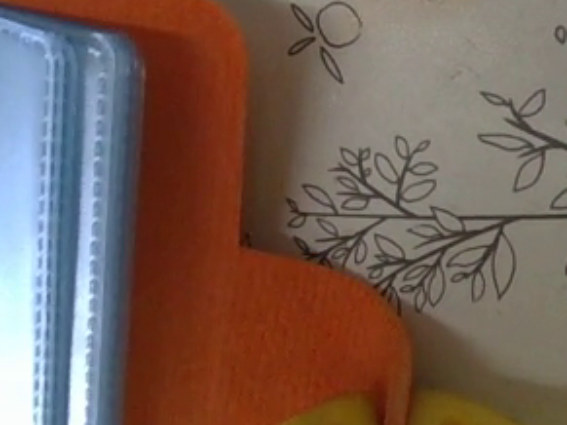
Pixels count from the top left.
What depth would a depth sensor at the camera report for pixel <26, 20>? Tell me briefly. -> I'd say 9.3 cm.
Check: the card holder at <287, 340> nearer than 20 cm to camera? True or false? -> True
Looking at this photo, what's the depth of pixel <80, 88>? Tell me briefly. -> It's roughly 9.0 cm from the lens.
